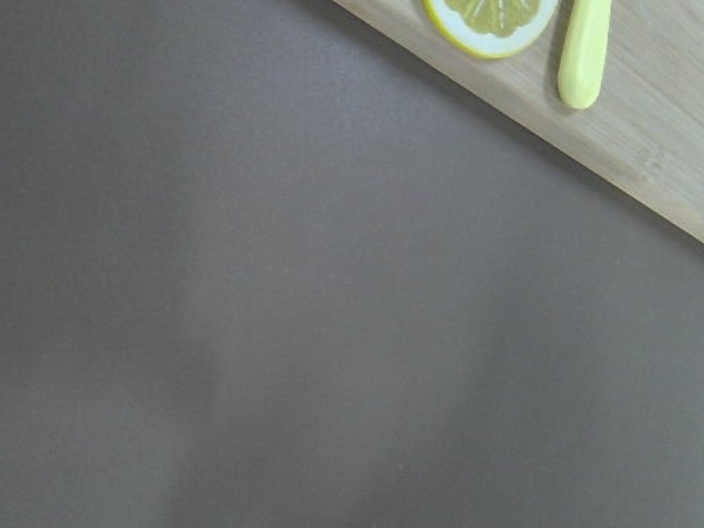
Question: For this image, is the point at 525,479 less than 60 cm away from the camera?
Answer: yes

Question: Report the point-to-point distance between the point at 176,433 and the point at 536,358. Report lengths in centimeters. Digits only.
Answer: 16.0

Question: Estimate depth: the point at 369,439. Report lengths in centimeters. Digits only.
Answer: 24.1

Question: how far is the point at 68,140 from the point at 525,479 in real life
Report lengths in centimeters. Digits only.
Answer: 22.8

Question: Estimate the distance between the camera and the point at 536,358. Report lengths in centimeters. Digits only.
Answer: 28.4

